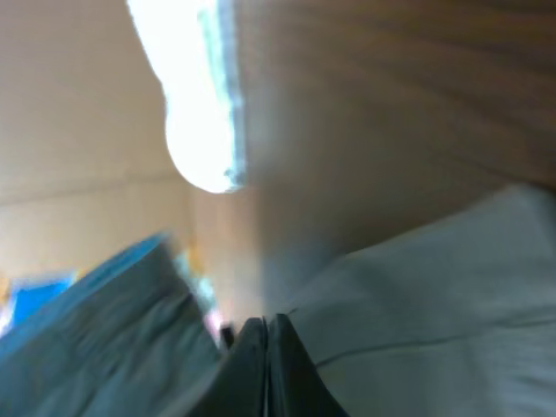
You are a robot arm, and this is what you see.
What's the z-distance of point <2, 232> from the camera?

767 mm

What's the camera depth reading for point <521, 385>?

115 mm

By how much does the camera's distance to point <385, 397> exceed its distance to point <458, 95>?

43 mm

